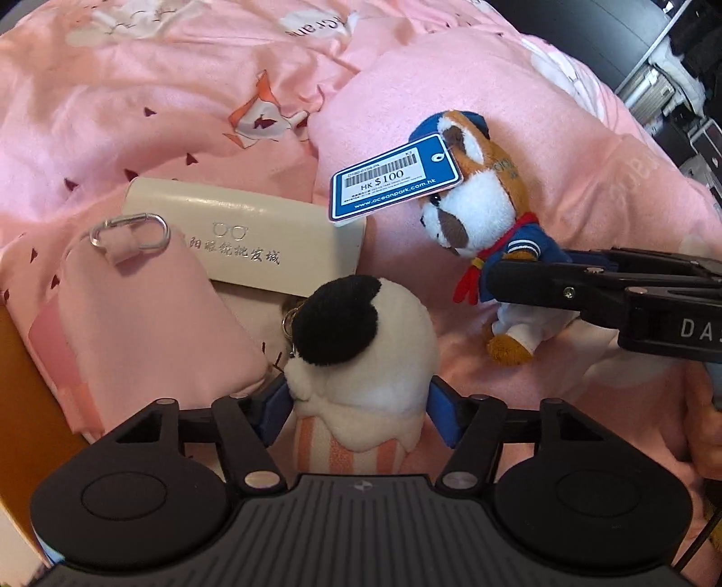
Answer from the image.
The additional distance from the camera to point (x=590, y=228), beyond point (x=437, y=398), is four centimetres.
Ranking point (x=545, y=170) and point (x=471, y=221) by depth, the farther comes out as point (x=545, y=170).
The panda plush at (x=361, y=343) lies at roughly thirteen centimetres from the camera.
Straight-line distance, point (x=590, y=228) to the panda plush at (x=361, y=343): fifteen centimetres.
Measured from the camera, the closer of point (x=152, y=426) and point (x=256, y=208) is point (x=152, y=426).
